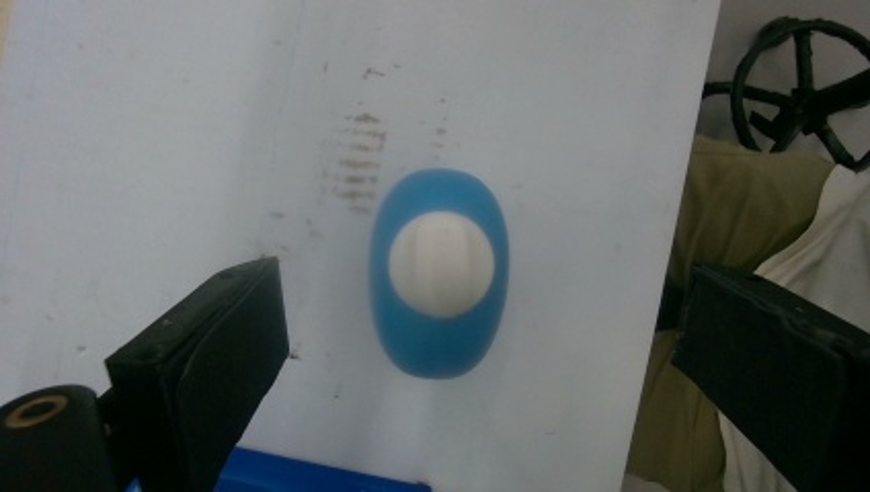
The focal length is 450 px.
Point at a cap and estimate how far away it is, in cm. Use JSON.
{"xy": [442, 265], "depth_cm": 12.9}
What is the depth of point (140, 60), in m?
0.320
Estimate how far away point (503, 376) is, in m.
0.328
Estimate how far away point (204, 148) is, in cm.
32.2
